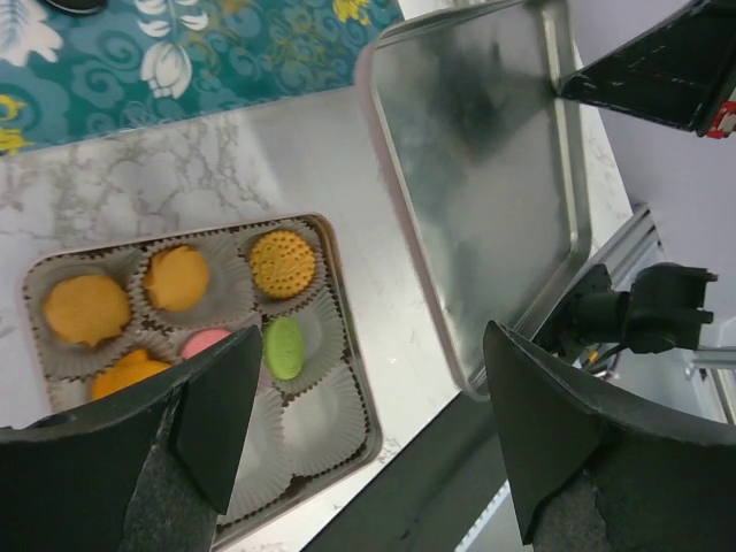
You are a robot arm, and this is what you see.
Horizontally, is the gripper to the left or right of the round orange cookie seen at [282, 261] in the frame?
Right.
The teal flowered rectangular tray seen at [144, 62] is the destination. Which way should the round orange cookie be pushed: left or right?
Left.
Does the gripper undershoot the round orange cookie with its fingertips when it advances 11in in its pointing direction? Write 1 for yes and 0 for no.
0
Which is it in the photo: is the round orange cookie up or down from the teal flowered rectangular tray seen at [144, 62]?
Down.
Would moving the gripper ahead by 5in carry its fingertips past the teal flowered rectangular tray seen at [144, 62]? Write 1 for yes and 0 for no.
0
